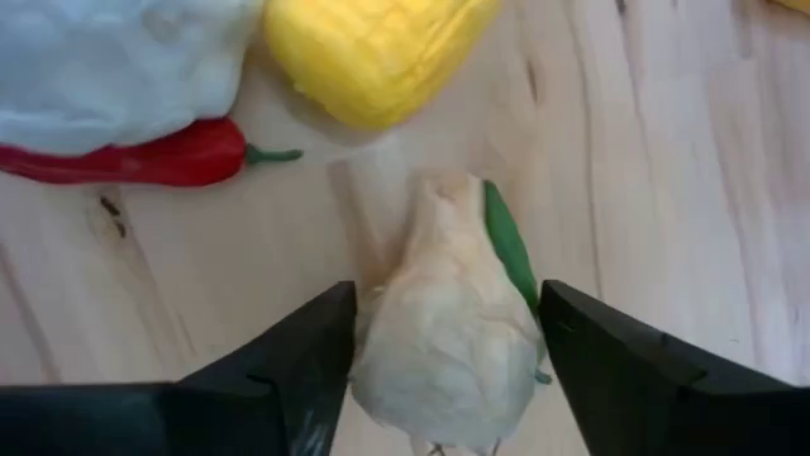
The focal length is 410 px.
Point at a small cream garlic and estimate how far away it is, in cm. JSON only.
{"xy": [442, 322], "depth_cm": 8.3}
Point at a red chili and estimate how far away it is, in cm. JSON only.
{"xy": [139, 160], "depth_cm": 8.7}
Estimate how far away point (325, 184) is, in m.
0.111
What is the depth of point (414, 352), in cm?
8.2
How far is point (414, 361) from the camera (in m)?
0.082
